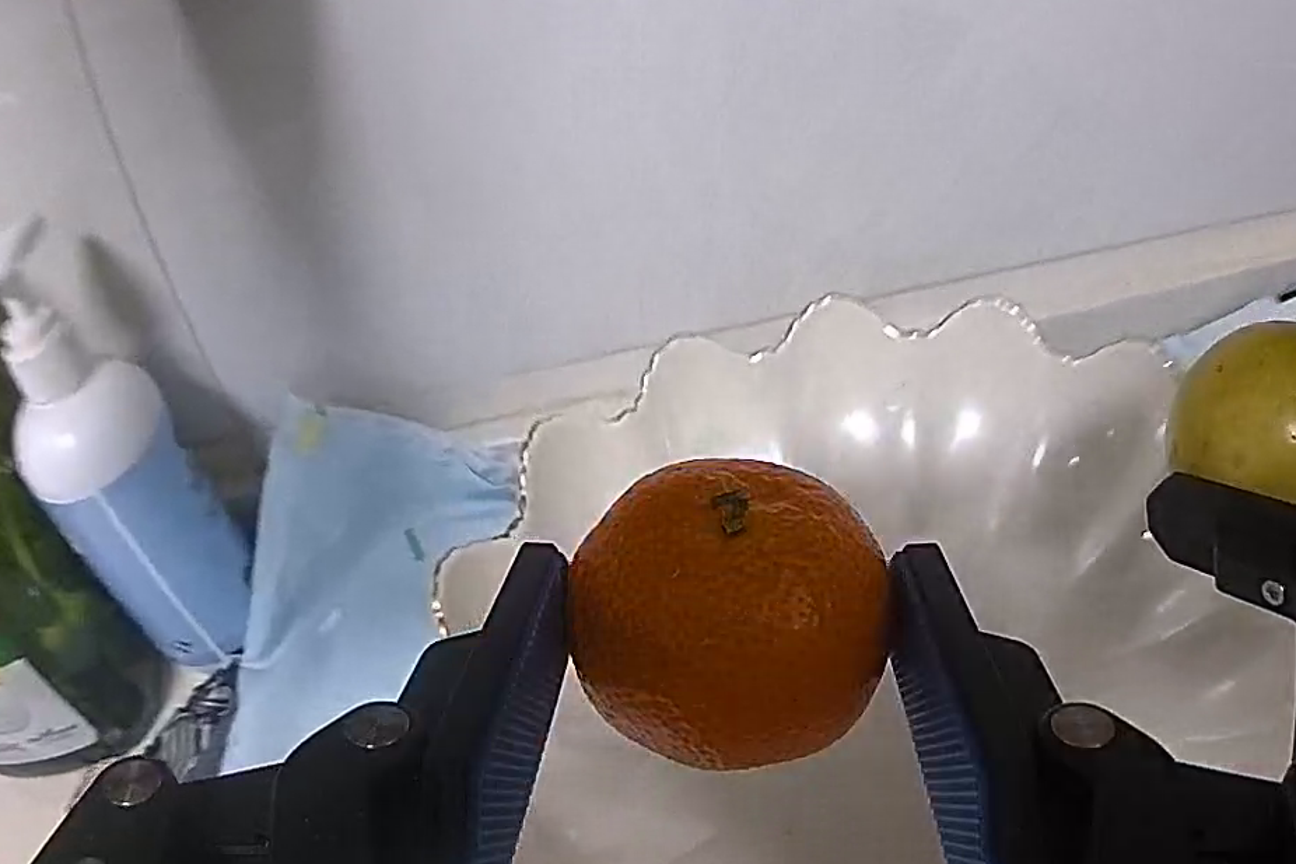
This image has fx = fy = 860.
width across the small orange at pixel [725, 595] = 42 mm
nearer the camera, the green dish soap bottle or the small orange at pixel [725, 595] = the small orange
